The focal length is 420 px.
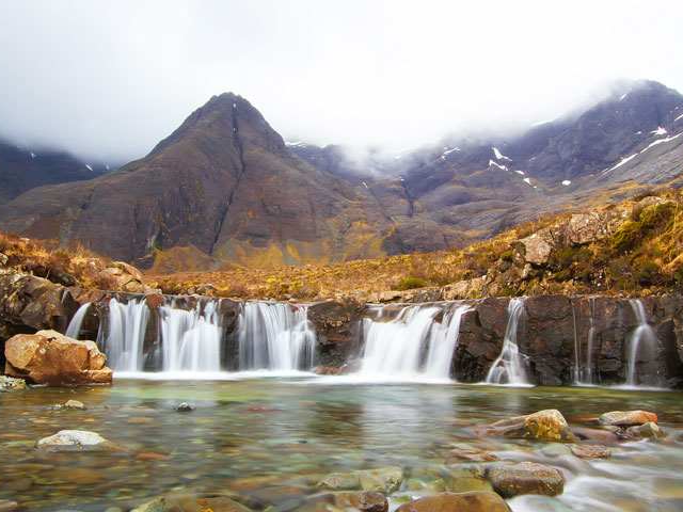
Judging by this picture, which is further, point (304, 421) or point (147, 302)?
point (147, 302)

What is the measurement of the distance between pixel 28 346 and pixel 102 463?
31.0 feet

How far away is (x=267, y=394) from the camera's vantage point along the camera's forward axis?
13.4 metres

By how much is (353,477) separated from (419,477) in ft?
2.89

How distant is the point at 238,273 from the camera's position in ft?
186

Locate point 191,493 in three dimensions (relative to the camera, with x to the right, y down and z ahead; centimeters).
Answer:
(-162, 258, 468)

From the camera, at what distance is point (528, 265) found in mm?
20974

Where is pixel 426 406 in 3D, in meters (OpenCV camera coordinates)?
(2.25, 3.99, 11.12)

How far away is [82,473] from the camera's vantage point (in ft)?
17.4

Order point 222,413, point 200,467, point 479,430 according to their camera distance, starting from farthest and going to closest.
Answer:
point 222,413 → point 479,430 → point 200,467

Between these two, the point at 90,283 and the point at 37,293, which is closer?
the point at 37,293

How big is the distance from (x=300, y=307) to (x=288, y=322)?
3.55ft

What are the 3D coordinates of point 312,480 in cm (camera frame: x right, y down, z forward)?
(-35, 273, 517)

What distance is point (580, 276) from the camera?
729 inches

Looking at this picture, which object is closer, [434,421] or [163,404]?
[434,421]

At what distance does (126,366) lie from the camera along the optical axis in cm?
1847

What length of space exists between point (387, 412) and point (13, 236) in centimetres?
1874

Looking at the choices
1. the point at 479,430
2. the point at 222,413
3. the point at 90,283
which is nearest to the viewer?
the point at 479,430

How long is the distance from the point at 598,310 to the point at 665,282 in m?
2.73

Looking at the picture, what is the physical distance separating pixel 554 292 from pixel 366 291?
14.7m

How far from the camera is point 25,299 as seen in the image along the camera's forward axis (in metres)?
16.1

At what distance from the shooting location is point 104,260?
1037 inches

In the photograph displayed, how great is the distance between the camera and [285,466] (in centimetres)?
579
